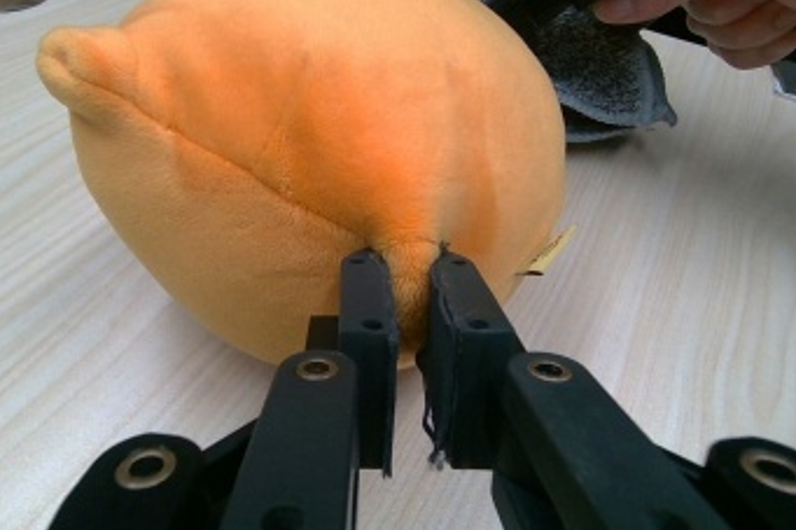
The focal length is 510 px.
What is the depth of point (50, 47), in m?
0.093
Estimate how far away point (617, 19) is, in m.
0.198
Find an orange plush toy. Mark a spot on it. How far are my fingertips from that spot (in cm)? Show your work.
Where the fingertips would meet: at (402, 299), depth ≈ 11.4 cm
Orange plush toy: at (330, 150), depth ≈ 10.0 cm
Forward = object depth - fingertip depth = 10.0 - 11.4 = -1.4 cm
Right of the fingertips ≈ -1.5 cm
Down from the fingertips ≈ -3.0 cm
Distance = sqrt(forward^2 + right^2 + down^2) = sqrt((-1.4)^2 + (-1.5)^2 + (-3.0)^2) = 3.6 cm
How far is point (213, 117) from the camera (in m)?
0.098
